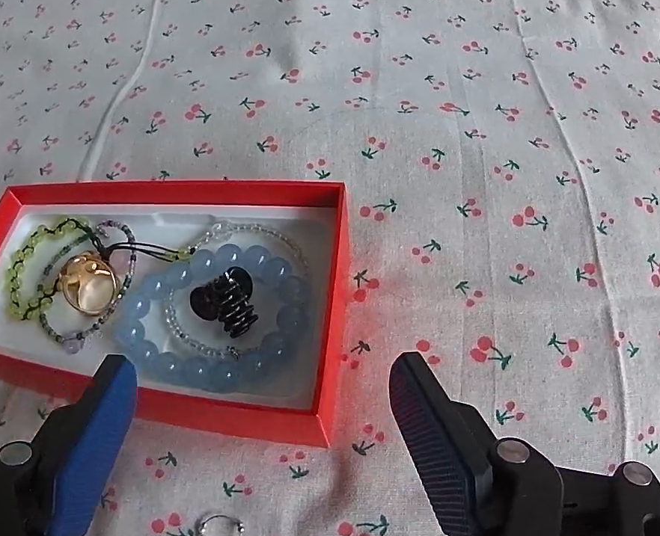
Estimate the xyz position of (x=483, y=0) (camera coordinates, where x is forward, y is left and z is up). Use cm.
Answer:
(29.8, -12.6, 20.1)

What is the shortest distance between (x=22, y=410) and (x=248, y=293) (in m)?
0.141

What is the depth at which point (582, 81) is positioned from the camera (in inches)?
10.62

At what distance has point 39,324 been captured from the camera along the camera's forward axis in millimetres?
175

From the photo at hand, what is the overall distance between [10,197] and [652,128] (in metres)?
0.391

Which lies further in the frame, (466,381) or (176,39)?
(176,39)

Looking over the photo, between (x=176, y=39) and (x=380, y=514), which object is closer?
(x=380, y=514)

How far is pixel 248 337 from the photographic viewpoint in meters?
0.168

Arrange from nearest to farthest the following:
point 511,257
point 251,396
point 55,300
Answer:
point 251,396, point 55,300, point 511,257

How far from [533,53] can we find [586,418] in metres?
0.248

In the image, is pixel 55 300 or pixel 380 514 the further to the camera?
pixel 55 300

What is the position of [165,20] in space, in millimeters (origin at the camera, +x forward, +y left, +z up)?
(324, 132, 206)

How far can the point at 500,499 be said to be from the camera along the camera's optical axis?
7.1cm

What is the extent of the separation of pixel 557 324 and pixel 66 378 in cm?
20.4

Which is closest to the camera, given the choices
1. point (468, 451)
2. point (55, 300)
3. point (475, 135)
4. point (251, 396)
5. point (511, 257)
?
point (468, 451)

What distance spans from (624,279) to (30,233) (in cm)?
30.0

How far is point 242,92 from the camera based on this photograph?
267 millimetres

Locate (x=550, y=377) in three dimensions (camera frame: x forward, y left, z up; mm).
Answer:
(177, -95, -47)

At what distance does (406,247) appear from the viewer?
0.718ft

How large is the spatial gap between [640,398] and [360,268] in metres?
0.148

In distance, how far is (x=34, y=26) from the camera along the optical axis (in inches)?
13.29

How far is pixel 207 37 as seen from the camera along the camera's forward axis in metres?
0.313

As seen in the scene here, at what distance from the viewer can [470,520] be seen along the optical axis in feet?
0.227
